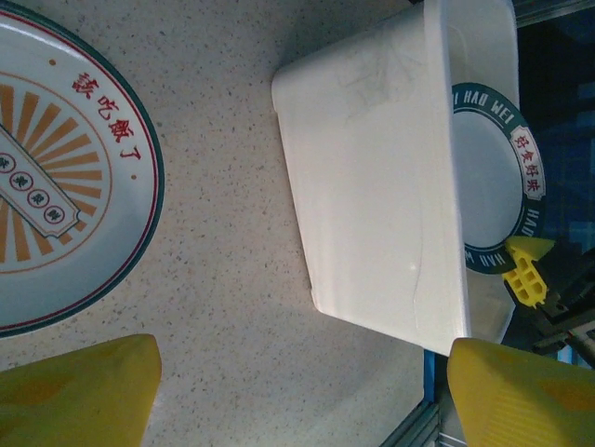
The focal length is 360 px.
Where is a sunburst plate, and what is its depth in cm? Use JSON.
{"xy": [56, 186], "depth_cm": 22.0}
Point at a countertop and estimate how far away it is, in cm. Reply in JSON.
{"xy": [243, 280], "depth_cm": 34.2}
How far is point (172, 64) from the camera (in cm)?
28.1
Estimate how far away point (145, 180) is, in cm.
25.4
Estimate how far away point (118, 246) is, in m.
0.24
